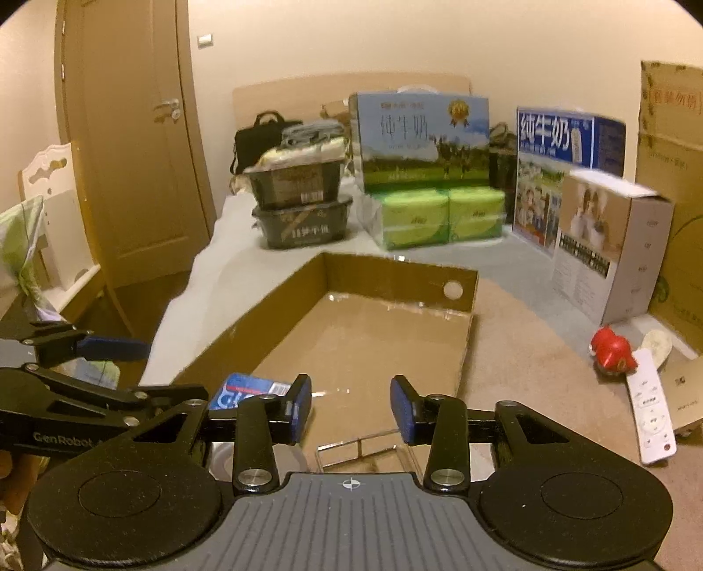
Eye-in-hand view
Looking through the camera, the red toy located at (613,352) is about 26.1 cm away.
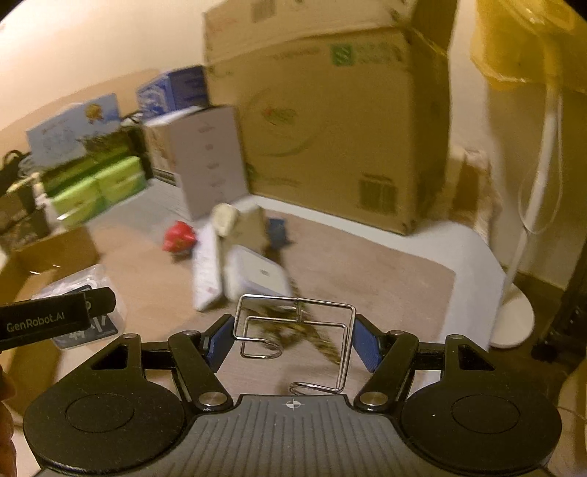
Looking through the camera, the red toy located at (180,239) is about 35.1 cm away.
